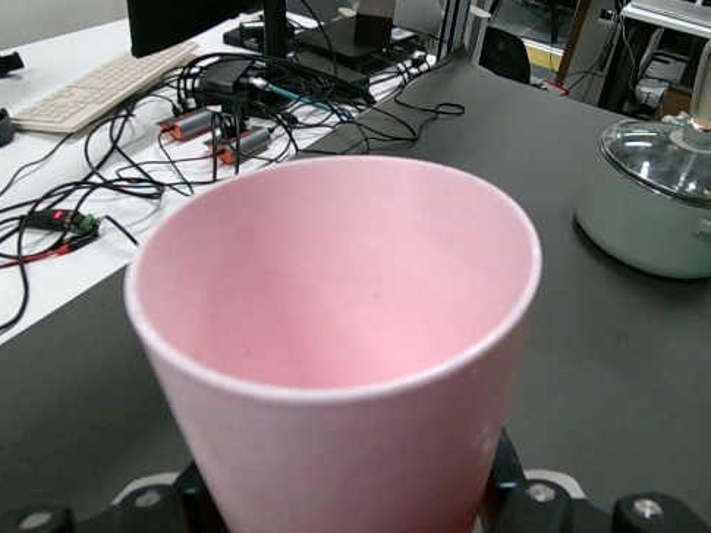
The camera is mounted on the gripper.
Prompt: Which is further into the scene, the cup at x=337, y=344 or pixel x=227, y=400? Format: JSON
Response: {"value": "cup at x=337, y=344"}

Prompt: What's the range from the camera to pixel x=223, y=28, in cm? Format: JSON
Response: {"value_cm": 138.2}

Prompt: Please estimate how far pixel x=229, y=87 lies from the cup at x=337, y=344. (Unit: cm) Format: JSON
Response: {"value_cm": 95.3}

